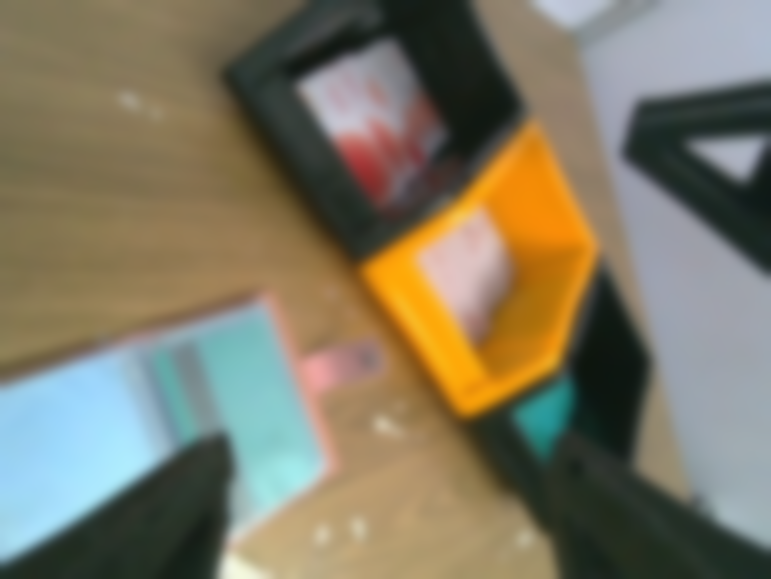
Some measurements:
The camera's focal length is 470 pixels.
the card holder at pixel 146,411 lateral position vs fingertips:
left 9.8cm
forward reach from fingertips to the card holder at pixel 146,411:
8.1cm
